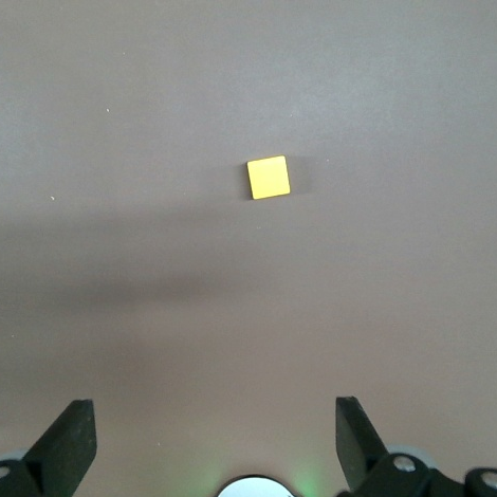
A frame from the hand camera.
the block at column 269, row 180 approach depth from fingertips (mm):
406
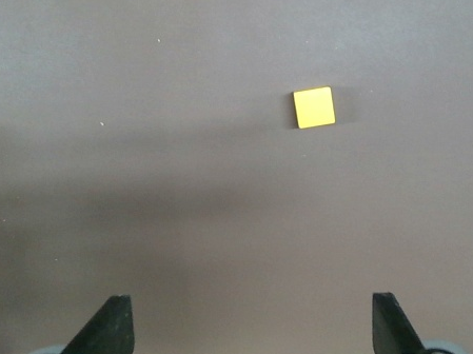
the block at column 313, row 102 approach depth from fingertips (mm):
412
